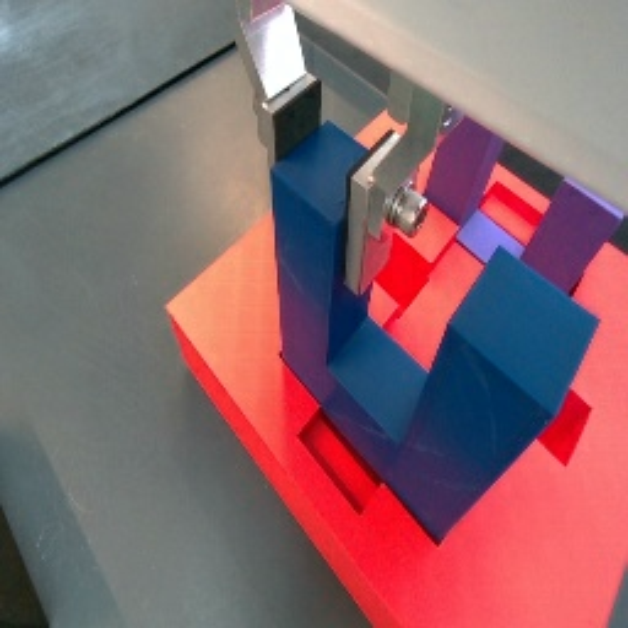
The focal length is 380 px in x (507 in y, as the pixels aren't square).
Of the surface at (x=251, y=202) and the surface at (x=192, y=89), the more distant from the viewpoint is the surface at (x=192, y=89).
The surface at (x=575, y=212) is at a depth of 0.198 m.
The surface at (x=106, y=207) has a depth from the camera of 0.322 m.
